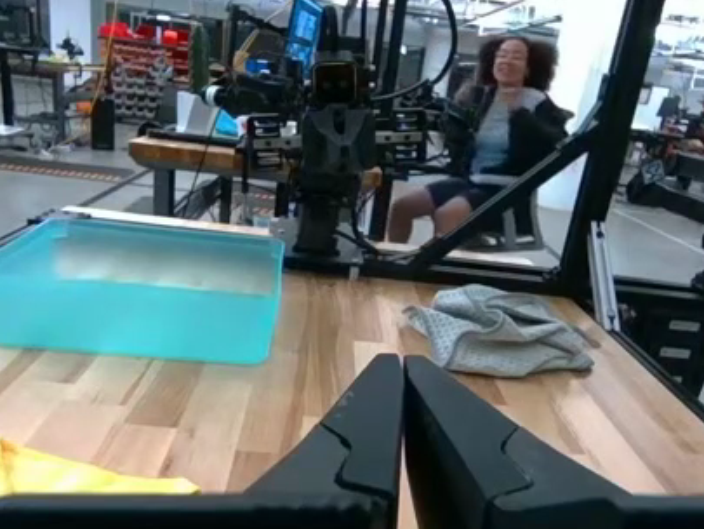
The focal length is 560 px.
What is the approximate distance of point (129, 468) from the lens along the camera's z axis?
0.352 m

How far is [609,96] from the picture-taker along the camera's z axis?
717mm

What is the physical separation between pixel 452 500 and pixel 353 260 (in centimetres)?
69.2

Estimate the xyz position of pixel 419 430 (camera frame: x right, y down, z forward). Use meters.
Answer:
(0.010, 0.025, 0.084)

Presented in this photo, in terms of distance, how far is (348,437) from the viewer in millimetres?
69

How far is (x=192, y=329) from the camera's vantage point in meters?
0.484

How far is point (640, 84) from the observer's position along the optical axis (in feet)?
2.325

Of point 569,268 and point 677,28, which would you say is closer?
point 569,268

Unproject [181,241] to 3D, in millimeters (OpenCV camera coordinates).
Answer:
(-200, -27, 666)

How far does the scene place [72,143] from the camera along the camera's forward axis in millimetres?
5296

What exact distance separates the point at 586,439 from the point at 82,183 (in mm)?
4774

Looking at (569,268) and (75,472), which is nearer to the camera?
(75,472)

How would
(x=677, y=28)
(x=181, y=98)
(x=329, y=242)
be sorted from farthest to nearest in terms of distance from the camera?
1. (x=677, y=28)
2. (x=181, y=98)
3. (x=329, y=242)

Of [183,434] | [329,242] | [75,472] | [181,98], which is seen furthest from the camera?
[181,98]

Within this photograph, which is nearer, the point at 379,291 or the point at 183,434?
the point at 183,434

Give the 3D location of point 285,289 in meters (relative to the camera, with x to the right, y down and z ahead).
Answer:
(-0.080, 0.031, 0.689)

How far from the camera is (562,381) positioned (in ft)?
1.784

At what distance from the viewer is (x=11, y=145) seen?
16.268 feet

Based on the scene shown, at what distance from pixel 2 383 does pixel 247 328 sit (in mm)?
189

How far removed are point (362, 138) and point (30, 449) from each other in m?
0.453

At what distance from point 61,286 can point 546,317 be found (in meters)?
0.496

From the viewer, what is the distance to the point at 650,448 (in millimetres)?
447

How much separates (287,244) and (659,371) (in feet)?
1.586
